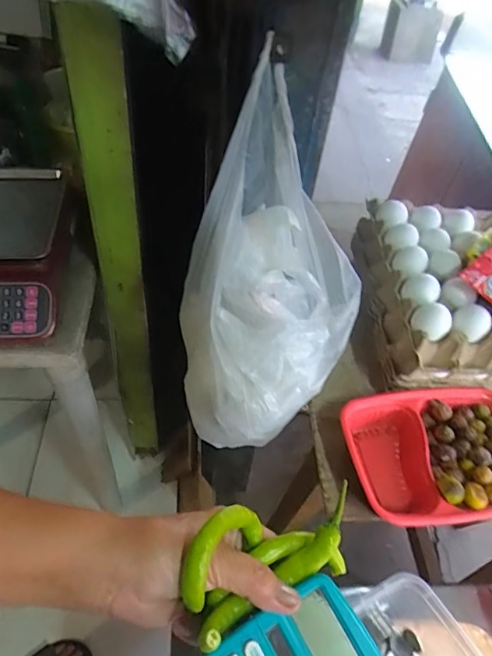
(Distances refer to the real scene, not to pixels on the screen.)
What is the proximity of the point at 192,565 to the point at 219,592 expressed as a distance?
0.148ft

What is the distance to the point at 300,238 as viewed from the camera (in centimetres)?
57.2

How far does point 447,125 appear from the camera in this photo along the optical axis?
4.805 feet

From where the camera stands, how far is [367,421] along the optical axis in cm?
56.0

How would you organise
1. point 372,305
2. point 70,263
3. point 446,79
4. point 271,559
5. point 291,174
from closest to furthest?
1. point 271,559
2. point 291,174
3. point 372,305
4. point 70,263
5. point 446,79

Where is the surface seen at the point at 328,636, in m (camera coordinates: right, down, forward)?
(0.050, 0.189, 0.293)

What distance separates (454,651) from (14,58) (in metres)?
1.139

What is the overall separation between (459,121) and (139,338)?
1.112m

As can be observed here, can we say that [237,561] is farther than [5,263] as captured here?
No

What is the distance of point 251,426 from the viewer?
0.536 m

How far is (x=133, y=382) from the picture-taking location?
1075 millimetres

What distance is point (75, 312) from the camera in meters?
0.727

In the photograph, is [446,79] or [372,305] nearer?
[372,305]

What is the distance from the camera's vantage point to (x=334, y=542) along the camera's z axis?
308 mm

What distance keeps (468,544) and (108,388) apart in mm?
1163

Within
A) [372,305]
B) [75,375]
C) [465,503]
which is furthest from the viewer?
[75,375]

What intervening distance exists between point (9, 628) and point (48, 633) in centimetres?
8.3

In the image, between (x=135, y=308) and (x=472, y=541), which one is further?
(x=472, y=541)

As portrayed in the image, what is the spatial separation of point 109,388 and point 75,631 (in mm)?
679

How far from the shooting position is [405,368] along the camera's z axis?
0.588 metres

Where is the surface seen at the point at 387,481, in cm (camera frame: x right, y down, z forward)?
(15.7, 17.1, 53.2)

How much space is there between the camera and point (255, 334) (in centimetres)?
51.6

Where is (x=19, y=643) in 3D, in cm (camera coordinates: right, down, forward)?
(-48.7, 67.8, 102.9)
